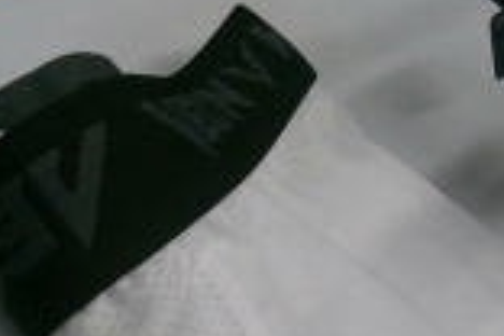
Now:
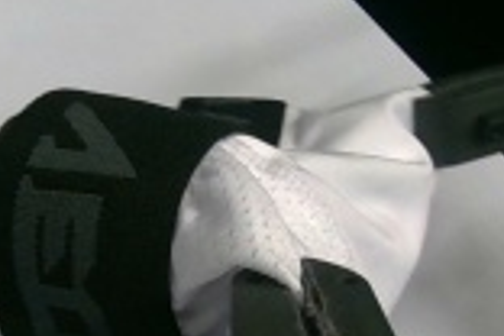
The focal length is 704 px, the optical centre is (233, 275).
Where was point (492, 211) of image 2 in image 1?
out of view
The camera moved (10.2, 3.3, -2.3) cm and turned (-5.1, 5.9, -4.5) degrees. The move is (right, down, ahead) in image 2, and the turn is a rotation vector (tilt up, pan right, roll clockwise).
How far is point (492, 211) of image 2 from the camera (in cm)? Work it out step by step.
Same point in image 1: out of view, so can't triangulate
Depth ≈ 40.1 cm
